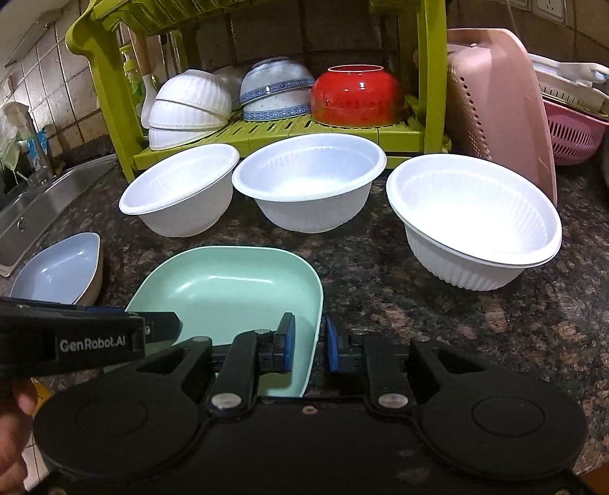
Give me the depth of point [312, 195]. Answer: 18.6 cm.
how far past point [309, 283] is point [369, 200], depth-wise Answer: 11.7 cm.
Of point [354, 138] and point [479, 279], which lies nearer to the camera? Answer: Point [479, 279].
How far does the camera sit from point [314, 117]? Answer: 33.0 cm.
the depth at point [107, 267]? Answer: 24.8 cm.
